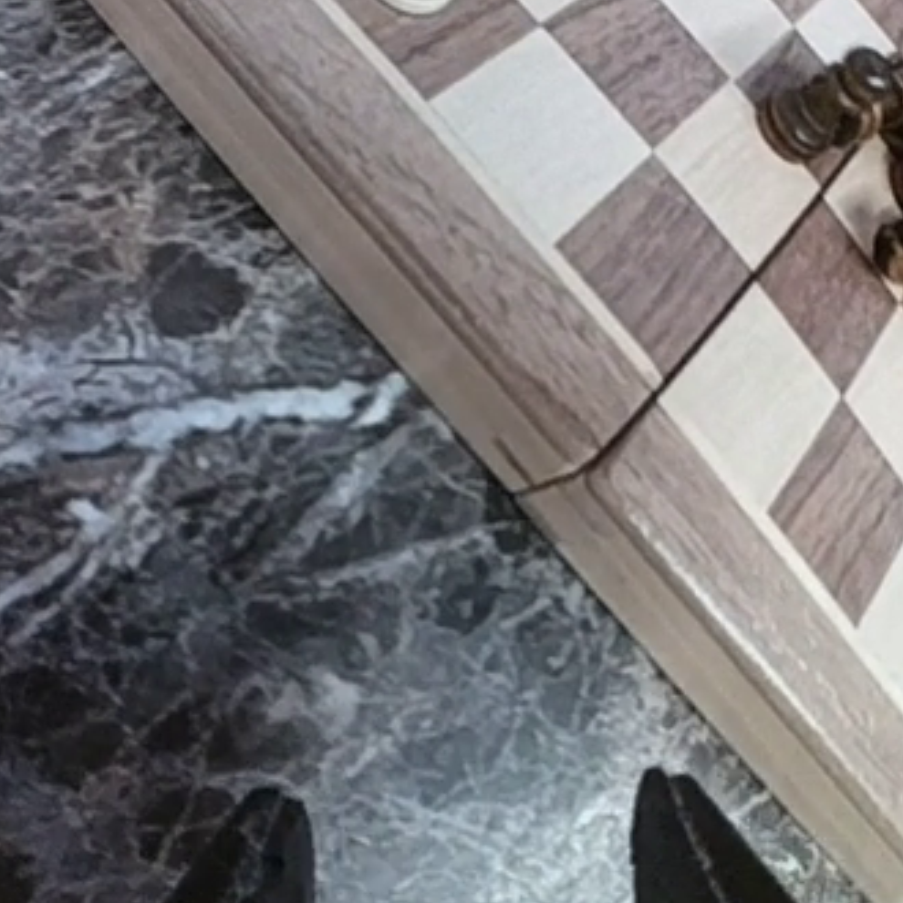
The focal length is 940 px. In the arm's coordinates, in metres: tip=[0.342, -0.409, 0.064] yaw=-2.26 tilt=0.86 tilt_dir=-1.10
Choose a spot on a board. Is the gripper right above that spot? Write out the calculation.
Board: pixel (879, 567)
Where the gripper would land: (341, 776)
Offset right in the image ≈ 0.091 m
Offset up in the image ≈ 0.031 m
Image right, in the arm's axes = (cos(yaw), sin(yaw)) = (cos(-2.26), sin(-2.26)) = (-0.636, -0.772)
Image up, in the arm's axes = (-sin(yaw), cos(yaw)) = (0.772, -0.636)
Move = offset right × image right + offset up × image up = 0.091 × (-0.636, -0.772) + 0.031 × (0.772, -0.636) = (-0.034, -0.090) m
Goal = tip + move = (0.342, -0.409) + (-0.034, -0.090) = (0.308, -0.499) m
Length of the move = √((-0.034)² + (-0.090)²) = 0.096 m
Lined up (within 0.02 m)? 0.096 ≥ 0.02, so no
